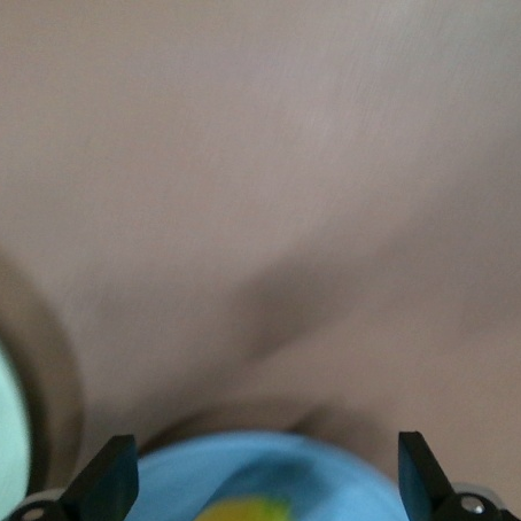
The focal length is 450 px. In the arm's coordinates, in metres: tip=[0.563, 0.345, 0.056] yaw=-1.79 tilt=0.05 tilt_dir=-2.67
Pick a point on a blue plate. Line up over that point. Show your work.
Blue plate: at (345, 505)
Going straight down, the gripper lands at: (272, 376)
Error right in the picture ≈ 0.036 m
Error up in the picture ≈ -0.066 m
Picture right, in the arm's axes = (cos(yaw), sin(yaw)) = (cos(-1.79), sin(-1.79)) = (-0.217, -0.976)
Picture up, in the arm's axes = (-sin(yaw), cos(yaw)) = (0.976, -0.217)
Move = error right · picture right + error up · picture up = 0.036 · (-0.217, -0.976) + (-0.066) · (0.976, -0.217) = (-0.072, -0.021) m
Target = tip + move = (0.563, 0.345) + (-0.072, -0.021) = (0.491, 0.324) m
Length of the move = √((-0.072)² + (-0.021)²) = 0.075 m
Lined up before moving (within 0.02 m)? 0.075 ≥ 0.02, so no
